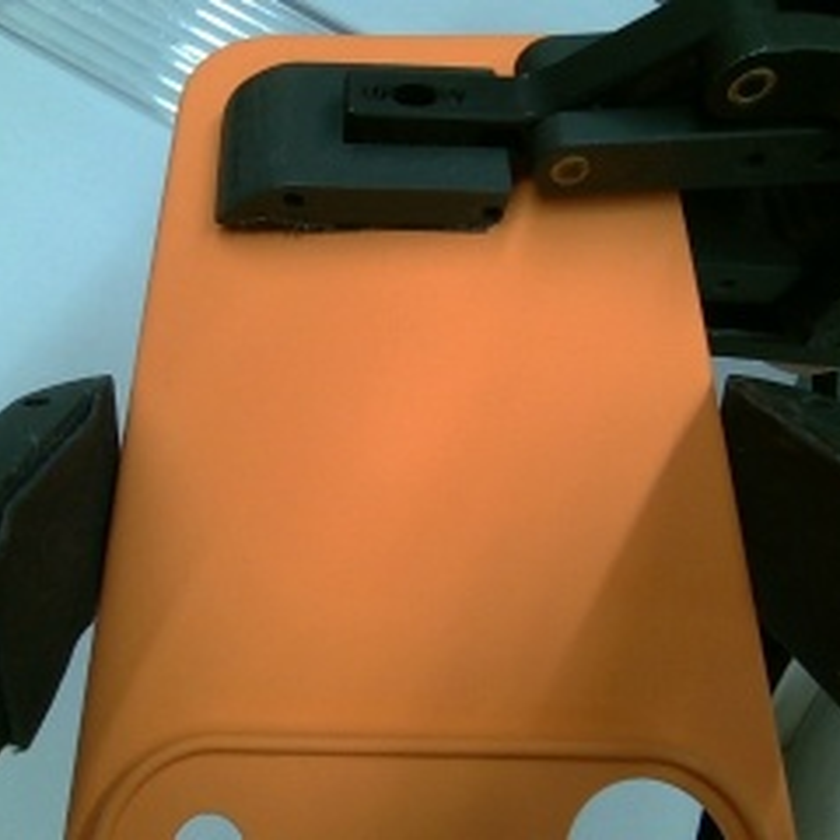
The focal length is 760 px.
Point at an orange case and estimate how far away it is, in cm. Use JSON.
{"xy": [425, 638], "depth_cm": 8.0}
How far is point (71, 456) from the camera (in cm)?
8.1
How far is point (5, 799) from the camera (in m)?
0.187
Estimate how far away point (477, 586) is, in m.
0.082
